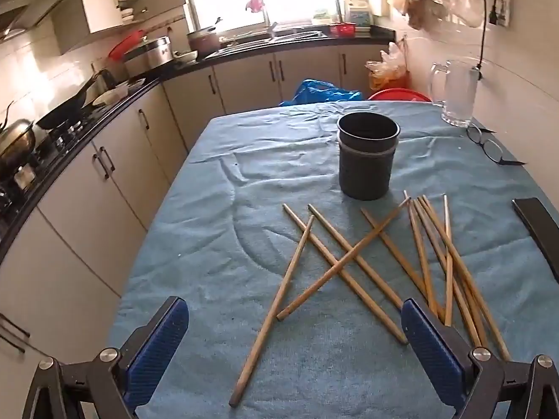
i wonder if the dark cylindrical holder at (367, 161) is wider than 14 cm no
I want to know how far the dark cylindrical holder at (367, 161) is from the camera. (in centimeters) 30.2
